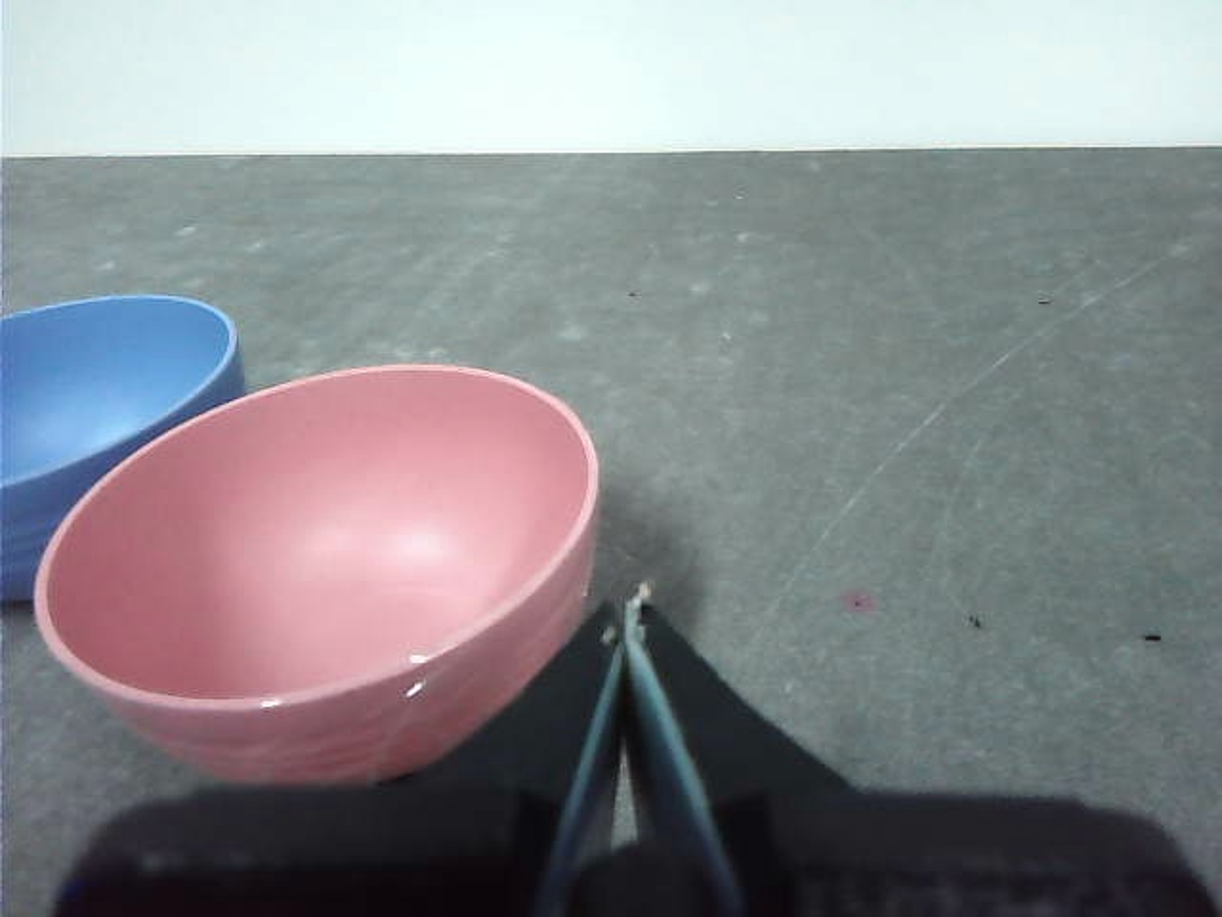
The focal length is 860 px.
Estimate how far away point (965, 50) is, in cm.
68.0
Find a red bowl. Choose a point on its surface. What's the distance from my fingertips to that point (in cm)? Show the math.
Where the fingertips would meet: pixel (625, 622), depth ≈ 13.4 cm
Red bowl: pixel (327, 575), depth ≈ 28.6 cm
Ahead = object depth - fingertip depth = 28.6 - 13.4 = 15.2 cm
Right of the fingertips ≈ -9.9 cm
Down from the fingertips ≈ 1.4 cm
Straight-line distance = √(ahead² + right² + down²) = √(15.2² + (-9.9)² + 1.4²) = 18.2 cm
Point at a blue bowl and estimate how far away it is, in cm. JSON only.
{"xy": [96, 409], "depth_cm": 38.2}
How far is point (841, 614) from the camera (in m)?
0.29
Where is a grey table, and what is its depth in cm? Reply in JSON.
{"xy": [860, 344], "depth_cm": 44.7}
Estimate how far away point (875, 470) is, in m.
0.36
